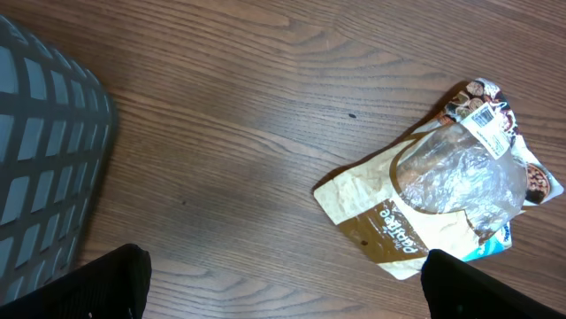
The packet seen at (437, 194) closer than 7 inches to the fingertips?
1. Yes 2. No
2.

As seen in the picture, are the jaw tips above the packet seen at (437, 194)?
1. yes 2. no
2.

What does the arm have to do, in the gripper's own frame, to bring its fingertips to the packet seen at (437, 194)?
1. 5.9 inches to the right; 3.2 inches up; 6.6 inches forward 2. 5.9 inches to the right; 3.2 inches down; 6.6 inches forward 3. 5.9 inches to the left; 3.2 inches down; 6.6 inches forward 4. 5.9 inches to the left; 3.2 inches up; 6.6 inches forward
2.

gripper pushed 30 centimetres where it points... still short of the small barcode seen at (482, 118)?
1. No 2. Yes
1.

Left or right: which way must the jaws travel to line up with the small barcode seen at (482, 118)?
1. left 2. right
2.

